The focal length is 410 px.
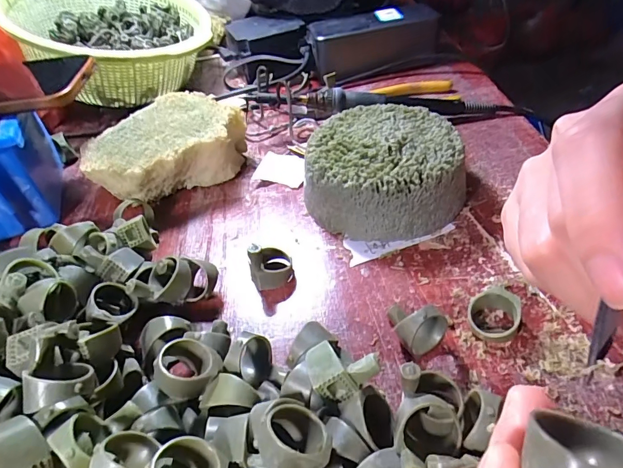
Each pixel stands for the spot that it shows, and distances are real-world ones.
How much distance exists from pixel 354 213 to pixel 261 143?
151 mm

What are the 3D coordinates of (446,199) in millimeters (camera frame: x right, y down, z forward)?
(84, -22, 255)

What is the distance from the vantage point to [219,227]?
293mm

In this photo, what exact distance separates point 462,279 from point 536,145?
0.156 metres

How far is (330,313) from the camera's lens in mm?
229

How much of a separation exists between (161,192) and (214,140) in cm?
5.8

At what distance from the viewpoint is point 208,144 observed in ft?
0.976

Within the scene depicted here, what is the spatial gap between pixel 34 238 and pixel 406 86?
0.339m

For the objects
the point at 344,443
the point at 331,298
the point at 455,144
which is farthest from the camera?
the point at 455,144

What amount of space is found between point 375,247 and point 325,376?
110 millimetres

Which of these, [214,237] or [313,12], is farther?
[313,12]

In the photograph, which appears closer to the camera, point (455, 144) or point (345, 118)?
point (455, 144)

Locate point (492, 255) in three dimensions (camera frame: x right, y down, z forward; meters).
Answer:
(0.108, 0.013, 0.244)

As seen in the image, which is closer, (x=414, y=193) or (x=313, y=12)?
(x=414, y=193)

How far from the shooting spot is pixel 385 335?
214mm

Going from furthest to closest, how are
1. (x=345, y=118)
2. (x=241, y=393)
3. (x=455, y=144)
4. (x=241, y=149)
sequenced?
(x=241, y=149) → (x=345, y=118) → (x=455, y=144) → (x=241, y=393)

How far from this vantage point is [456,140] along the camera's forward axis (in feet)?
0.874

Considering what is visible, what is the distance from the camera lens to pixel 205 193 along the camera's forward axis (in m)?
0.318

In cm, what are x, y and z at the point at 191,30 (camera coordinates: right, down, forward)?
(-13.7, -23.2, 46.7)

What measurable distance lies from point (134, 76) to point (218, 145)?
0.512 ft

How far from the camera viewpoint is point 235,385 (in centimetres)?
17.9

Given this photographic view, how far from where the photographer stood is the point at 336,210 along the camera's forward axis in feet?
0.854

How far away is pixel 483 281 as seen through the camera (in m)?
0.231
